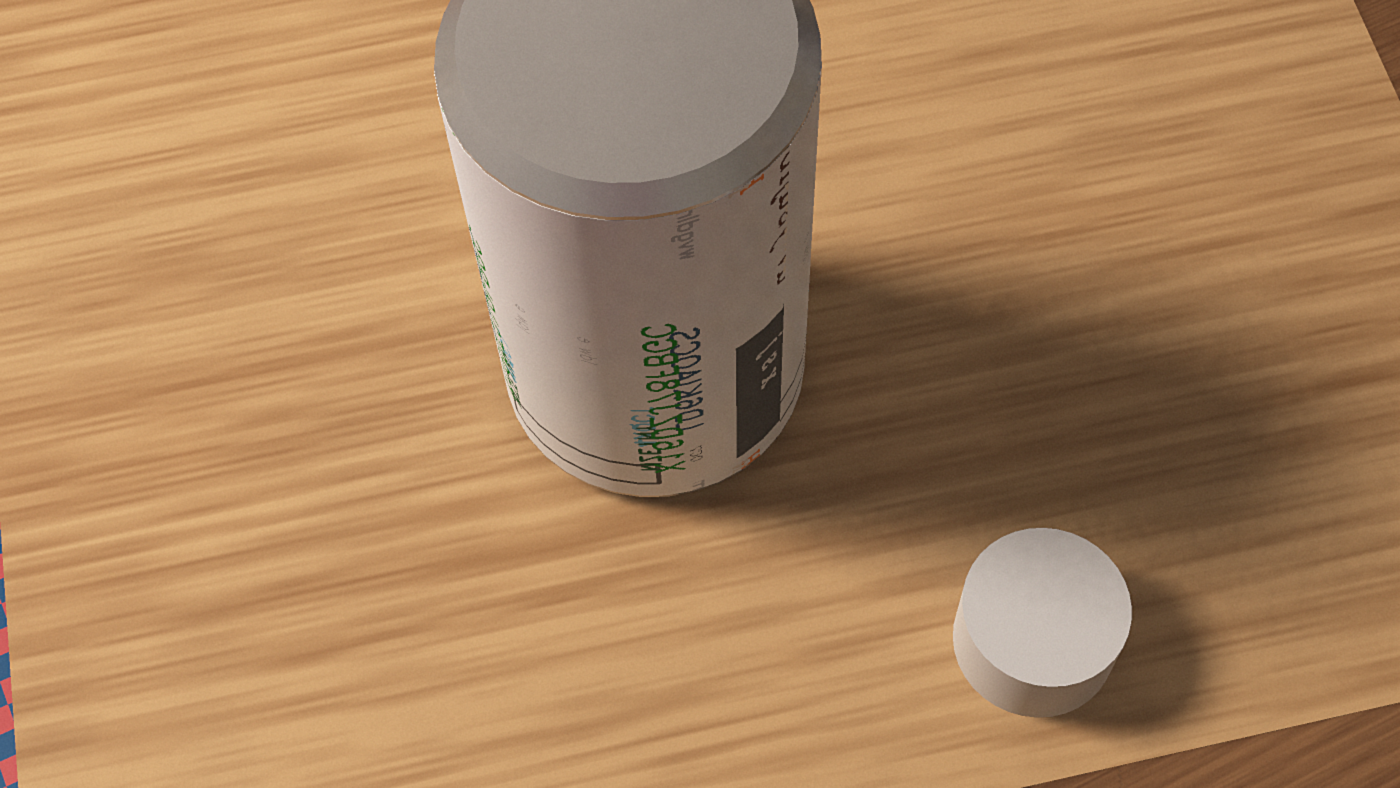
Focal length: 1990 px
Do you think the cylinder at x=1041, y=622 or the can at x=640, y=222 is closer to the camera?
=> the can
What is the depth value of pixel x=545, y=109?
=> 0.330 meters
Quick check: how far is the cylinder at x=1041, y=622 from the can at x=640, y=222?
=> 0.127 meters
